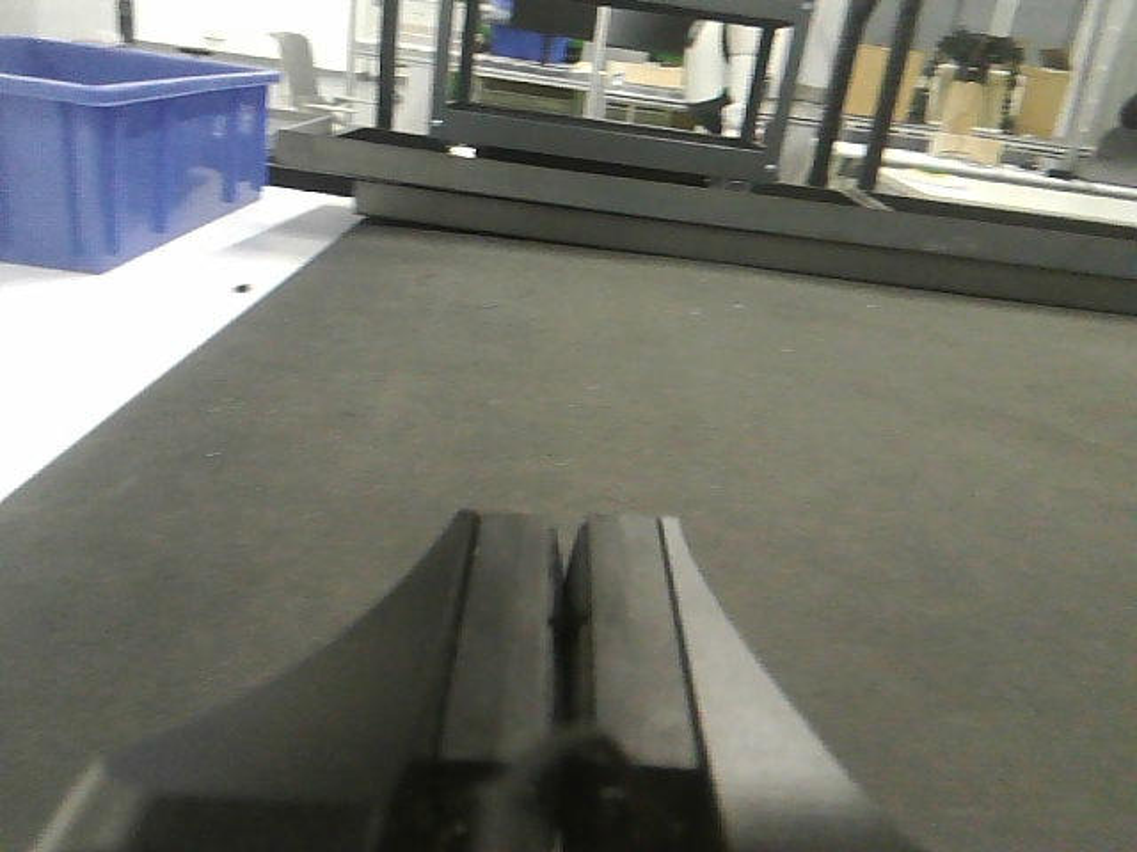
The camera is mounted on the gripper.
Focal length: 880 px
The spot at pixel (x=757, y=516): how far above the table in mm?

approximately 0 millimeters

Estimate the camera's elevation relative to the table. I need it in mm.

approximately 213 millimeters

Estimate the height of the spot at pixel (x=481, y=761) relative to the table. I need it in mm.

approximately 159 millimeters

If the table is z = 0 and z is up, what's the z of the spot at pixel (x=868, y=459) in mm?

approximately 0 millimeters

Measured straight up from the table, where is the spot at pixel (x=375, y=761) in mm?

approximately 161 millimeters

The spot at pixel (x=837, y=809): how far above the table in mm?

approximately 161 millimeters

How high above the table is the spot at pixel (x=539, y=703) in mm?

approximately 158 millimeters

